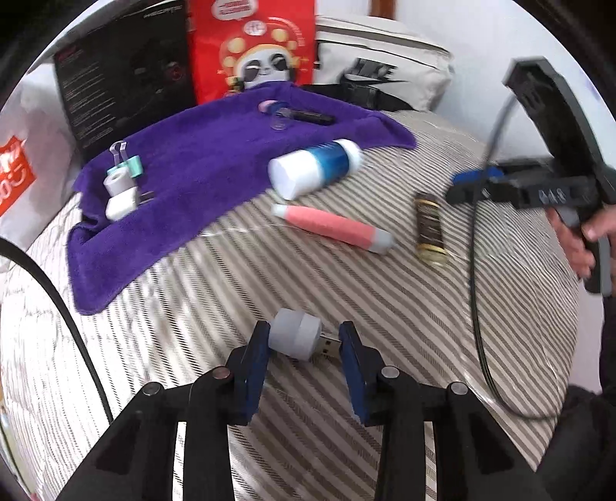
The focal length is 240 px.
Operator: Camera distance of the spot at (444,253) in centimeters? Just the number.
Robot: 15.0
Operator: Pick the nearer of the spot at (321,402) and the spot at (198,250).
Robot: spot at (321,402)
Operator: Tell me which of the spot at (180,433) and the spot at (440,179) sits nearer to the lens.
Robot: spot at (180,433)
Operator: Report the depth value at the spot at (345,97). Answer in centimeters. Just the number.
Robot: 35.2
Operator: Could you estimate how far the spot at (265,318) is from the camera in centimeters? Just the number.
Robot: 13.3
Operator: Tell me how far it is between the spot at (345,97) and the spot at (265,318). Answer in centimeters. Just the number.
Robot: 42.1
